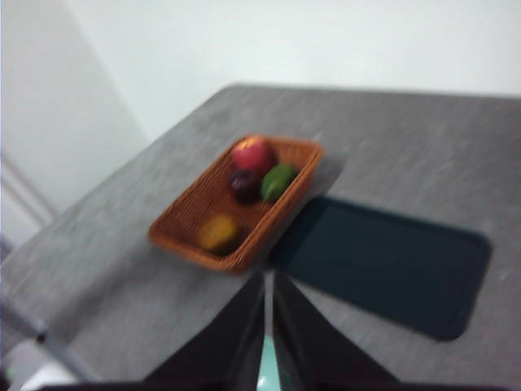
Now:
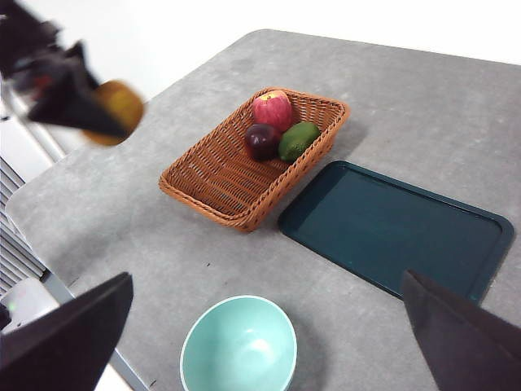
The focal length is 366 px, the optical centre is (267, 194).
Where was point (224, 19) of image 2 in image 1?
[199, 78]
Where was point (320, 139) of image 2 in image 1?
[298, 178]
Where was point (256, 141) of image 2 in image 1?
[238, 186]
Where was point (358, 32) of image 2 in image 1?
[324, 79]
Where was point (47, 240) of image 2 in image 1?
[41, 302]
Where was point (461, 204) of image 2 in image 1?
[438, 224]
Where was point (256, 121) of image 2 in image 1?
[237, 167]
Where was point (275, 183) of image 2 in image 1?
[261, 223]
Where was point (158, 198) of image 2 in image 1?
[148, 250]
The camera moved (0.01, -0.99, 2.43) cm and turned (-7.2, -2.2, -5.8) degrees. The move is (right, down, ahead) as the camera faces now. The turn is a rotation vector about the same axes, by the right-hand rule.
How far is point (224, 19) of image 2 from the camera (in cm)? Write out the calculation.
In image 1: (199, 78)
Lens distortion: small
Corrected for the turn = (199, 78) rotated by (7.2, 2.2, 5.8) degrees = (225, 20)
Shift in x = 225 - 224 = 1 px, too small to triangulate
Estimated depth: about 109.6 cm
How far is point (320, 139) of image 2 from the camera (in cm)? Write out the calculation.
In image 1: (298, 178)
Lens distortion: small
Corrected for the turn = (298, 178) rotated by (7.2, 2.2, 5.8) degrees = (317, 135)
Shift in y = 135 - 139 = -4 px, too small to triangulate
Estimated depth: about 55.0 cm
